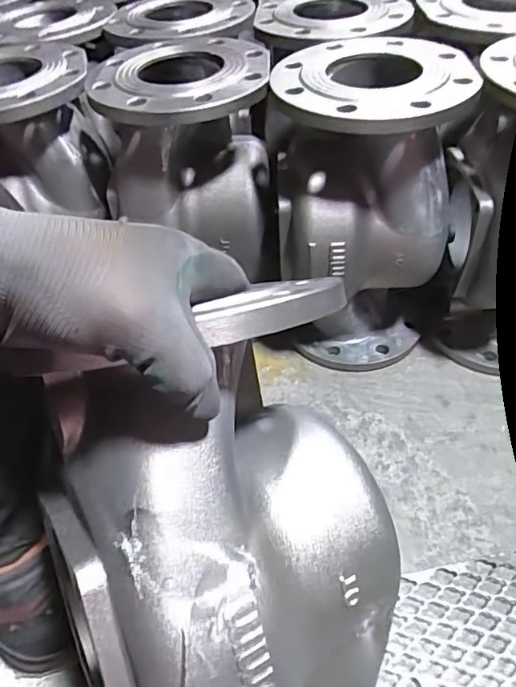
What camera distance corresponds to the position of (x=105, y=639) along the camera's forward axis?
9.90 inches

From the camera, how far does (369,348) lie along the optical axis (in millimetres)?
731

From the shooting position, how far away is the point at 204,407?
0.237m

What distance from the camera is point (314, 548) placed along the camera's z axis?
0.300 m

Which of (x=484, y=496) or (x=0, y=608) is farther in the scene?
(x=484, y=496)

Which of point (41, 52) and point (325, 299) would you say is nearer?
point (325, 299)

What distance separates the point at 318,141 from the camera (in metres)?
0.588

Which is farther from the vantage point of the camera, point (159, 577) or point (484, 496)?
point (484, 496)

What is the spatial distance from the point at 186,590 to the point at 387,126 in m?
0.414

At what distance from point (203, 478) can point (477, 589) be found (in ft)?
1.335

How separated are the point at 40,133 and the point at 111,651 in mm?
584

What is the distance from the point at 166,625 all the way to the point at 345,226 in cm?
44.2

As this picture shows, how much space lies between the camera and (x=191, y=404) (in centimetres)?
22.9

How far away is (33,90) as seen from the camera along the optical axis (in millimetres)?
572

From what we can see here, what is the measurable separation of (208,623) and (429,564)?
0.383m

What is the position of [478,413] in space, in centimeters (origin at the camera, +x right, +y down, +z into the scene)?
(29.1, 9.2, 67.8)

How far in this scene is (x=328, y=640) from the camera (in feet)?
1.008

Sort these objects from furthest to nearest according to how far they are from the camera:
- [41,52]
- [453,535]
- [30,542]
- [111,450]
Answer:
1. [41,52]
2. [453,535]
3. [30,542]
4. [111,450]

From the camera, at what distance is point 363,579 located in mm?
310

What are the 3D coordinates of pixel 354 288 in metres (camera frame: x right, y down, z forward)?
(0.120, -0.068, 0.641)

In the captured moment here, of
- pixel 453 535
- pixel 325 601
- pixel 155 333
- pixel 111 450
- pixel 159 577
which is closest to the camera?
pixel 155 333

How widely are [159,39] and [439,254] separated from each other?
43.9 cm

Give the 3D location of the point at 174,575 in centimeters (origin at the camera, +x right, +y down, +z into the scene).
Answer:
(-4.0, 11.0, 24.5)
